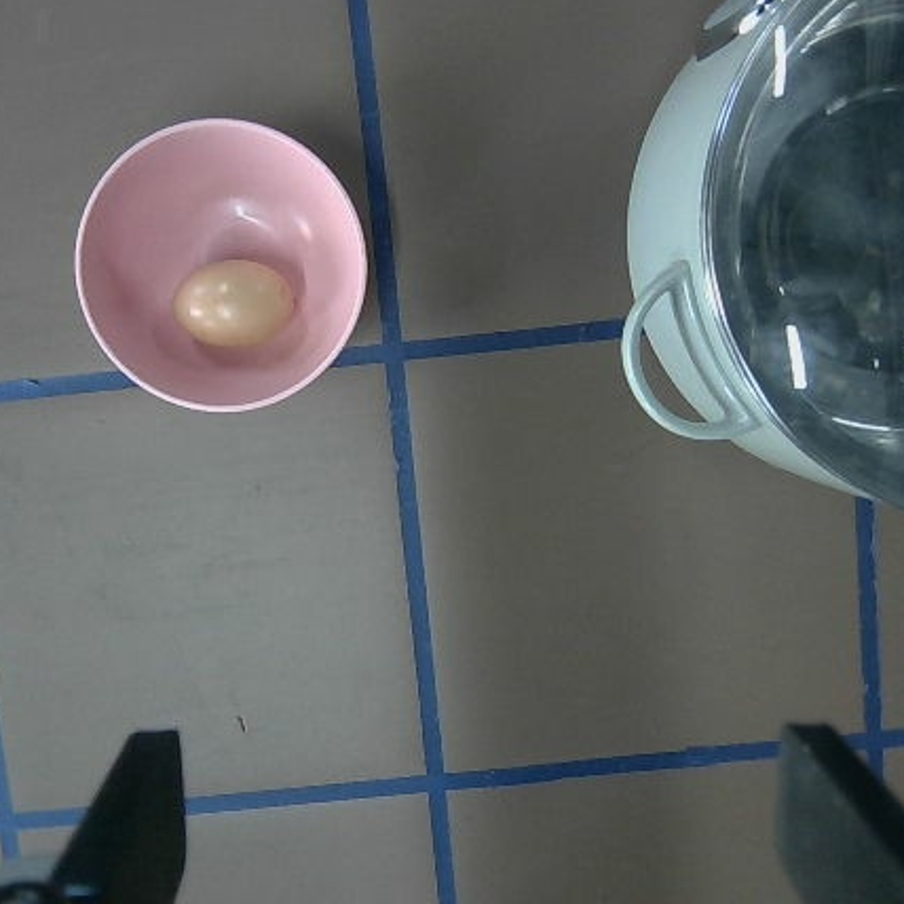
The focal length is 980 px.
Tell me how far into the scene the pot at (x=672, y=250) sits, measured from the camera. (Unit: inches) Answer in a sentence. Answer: The distance between the lens and the pot at (x=672, y=250) is 15.8 in.
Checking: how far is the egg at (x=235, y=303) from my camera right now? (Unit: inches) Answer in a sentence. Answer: The depth of the egg at (x=235, y=303) is 18.6 in.
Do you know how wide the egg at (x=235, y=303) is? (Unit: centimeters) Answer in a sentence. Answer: A gripper closing on the egg at (x=235, y=303) needs an opening of about 5.9 cm.
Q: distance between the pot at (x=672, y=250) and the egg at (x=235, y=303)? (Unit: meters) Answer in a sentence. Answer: The real-world distance between the pot at (x=672, y=250) and the egg at (x=235, y=303) is approximately 0.205 m.
